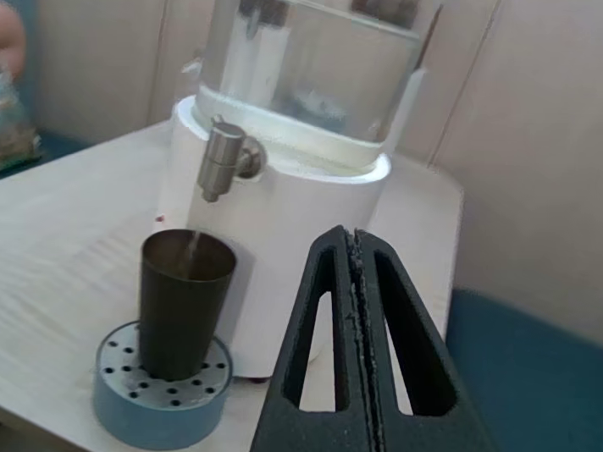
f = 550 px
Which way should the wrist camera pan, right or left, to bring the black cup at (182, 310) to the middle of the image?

left

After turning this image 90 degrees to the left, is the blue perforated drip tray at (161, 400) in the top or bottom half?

bottom

